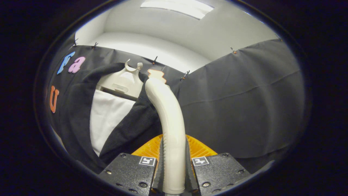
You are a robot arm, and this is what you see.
[request] Estimate the camera's range to the white ironing form at (107, 117). Answer in centimetres. Digits only.
[reply] 14.6
[request] Depth reading at the garment steamer at (169, 114) in centimetres? Digits only.
[reply] 11.8
[request] Tell me the distance from the camera to the point at (204, 82). Answer in centimetres. Digits only.
[reply] 55.8
[request] How far is the garment steamer at (169, 114) away from the point at (168, 148) in centimetres? Digits only.
[reply] 5.3
[request] Pick the farther one: the point at (211, 156) or the black knitted garment at (136, 122).
[reply] black knitted garment at (136, 122)
[request] Let me know how far beyond the point at (168, 148) the point at (221, 45) sits along the viewing direction. Answer in centimetres. Digits only.
[reply] 101.8
[request] What distance separates the point at (132, 136) from the camera in centimetres? Digits only.
[reply] 14.9
